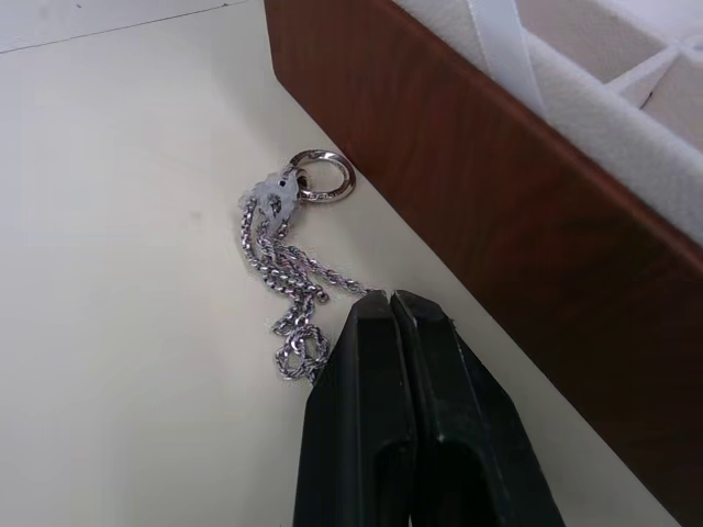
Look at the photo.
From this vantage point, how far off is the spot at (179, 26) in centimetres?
16.9cm
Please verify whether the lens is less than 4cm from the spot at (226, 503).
no
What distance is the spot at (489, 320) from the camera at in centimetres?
10.7cm
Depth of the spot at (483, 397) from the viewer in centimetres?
6.5cm
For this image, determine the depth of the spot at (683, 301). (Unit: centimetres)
6.1cm
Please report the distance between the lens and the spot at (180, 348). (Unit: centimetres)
10.2cm
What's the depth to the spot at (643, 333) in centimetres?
6.9cm
